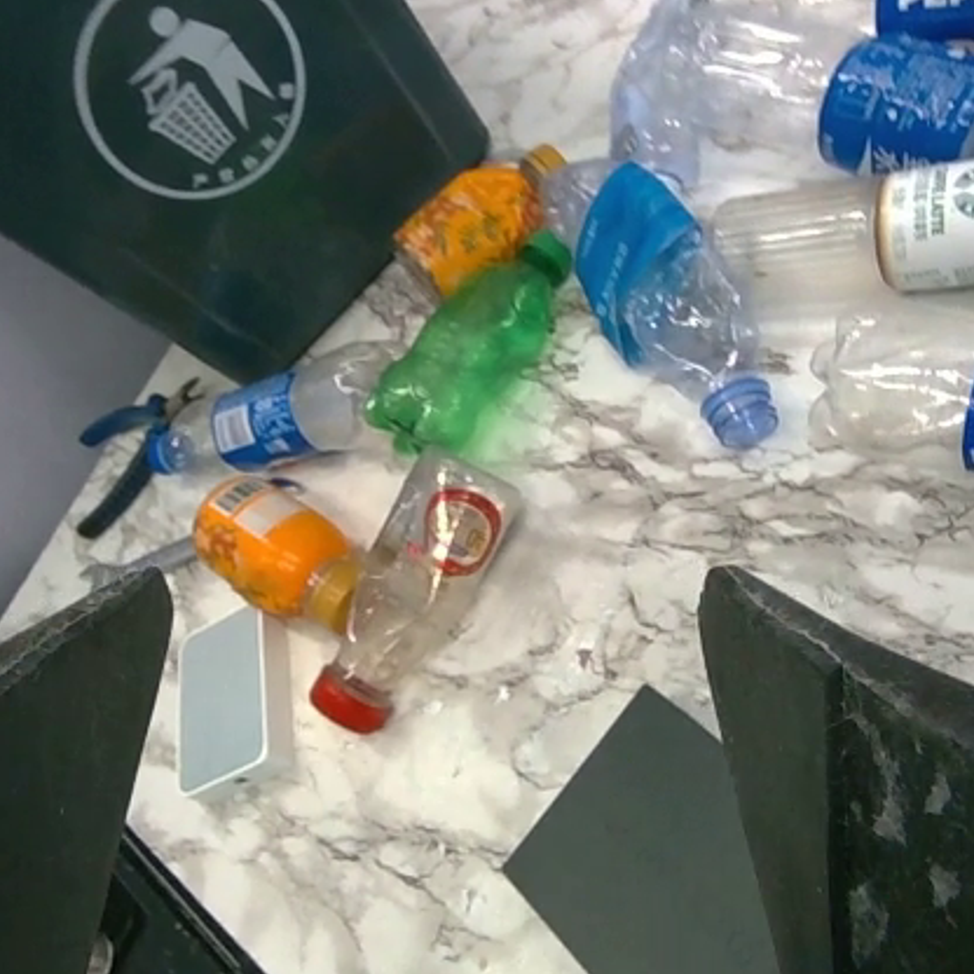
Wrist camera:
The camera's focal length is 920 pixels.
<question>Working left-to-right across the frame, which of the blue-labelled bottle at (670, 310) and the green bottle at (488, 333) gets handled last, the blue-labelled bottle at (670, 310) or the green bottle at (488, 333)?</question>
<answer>the blue-labelled bottle</answer>
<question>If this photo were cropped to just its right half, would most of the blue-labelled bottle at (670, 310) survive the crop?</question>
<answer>yes</answer>
